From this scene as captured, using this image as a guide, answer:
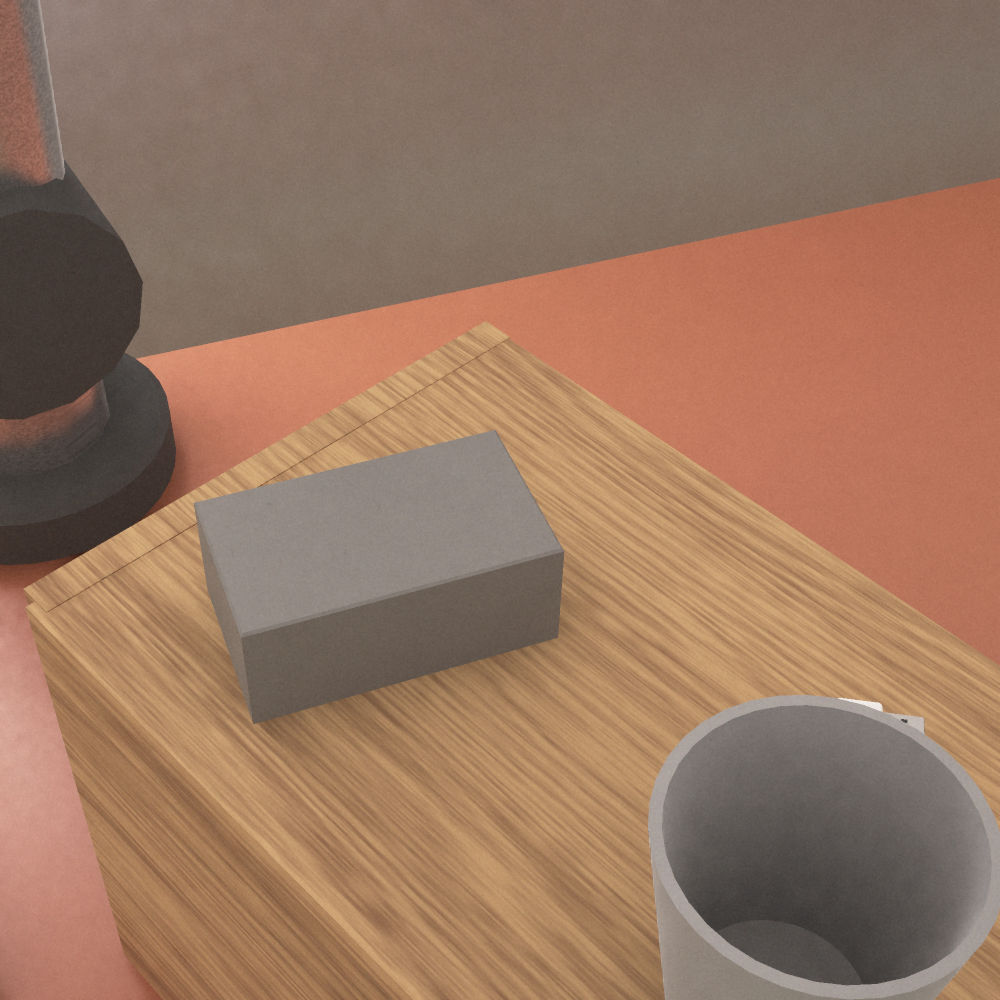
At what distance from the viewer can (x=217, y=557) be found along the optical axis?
0.443 meters

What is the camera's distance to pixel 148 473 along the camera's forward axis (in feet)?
2.578

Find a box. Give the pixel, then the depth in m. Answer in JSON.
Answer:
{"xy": [379, 573], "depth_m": 0.440}

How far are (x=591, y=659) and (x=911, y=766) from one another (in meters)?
0.131

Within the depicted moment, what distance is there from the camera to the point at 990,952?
405mm

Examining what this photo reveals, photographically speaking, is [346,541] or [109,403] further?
[109,403]

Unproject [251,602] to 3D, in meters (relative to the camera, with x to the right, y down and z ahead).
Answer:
(-0.068, 0.028, 0.432)

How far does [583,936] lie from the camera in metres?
0.405

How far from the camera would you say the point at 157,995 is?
615mm

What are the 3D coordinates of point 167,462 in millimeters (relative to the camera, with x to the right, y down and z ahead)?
(-170, -19, 806)

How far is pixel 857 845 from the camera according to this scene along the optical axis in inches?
14.97

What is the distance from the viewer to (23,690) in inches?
28.34

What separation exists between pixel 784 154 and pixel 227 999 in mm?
789

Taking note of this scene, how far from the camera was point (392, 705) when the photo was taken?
1.499ft

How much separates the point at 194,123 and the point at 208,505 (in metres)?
0.552

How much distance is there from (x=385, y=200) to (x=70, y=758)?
0.584m

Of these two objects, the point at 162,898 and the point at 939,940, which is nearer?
the point at 939,940

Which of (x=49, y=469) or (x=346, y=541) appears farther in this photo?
(x=49, y=469)
